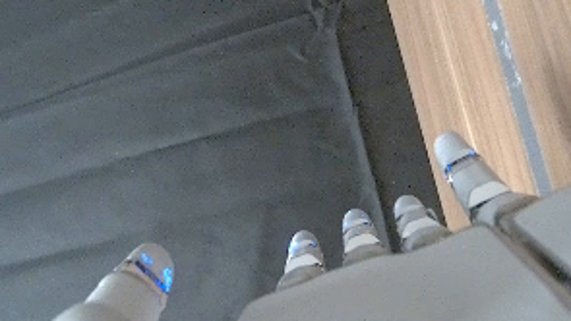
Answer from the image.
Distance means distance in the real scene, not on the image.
The distance from the point at (173, 234) to the point at (171, 178) is 6 centimeters.
The camera is separated from the point at (173, 234) by 53 centimeters.
Judging by eye, the point at (200, 182) is 53 centimeters from the camera.
